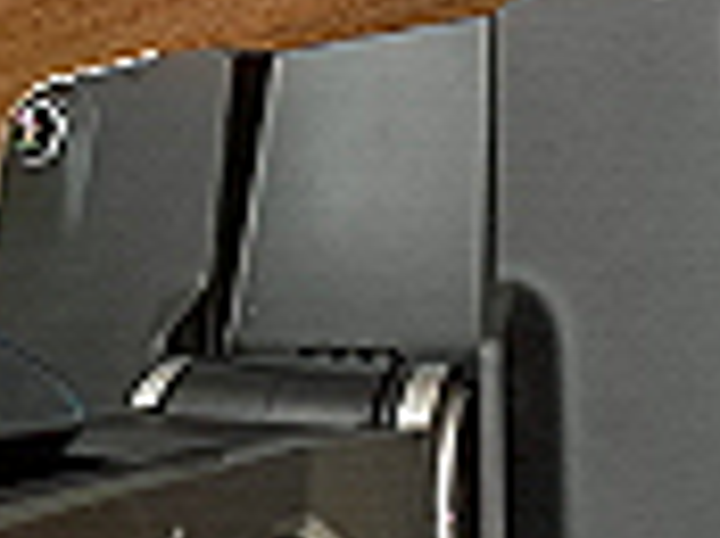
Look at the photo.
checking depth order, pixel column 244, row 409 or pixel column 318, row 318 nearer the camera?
pixel column 244, row 409
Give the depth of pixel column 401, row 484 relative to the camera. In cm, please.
31.4
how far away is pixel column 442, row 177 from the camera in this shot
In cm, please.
49.1
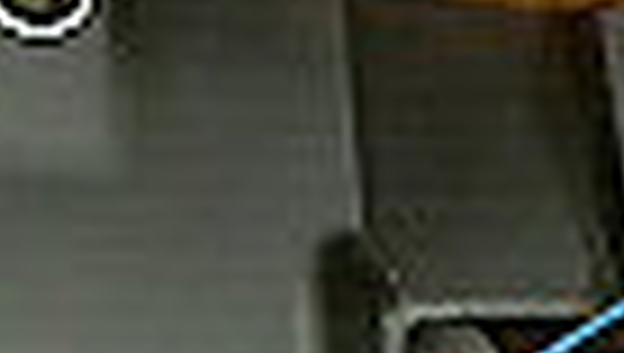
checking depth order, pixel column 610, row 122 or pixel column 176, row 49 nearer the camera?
pixel column 176, row 49
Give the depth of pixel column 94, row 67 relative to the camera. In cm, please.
45.3
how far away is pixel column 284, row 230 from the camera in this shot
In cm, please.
44.5
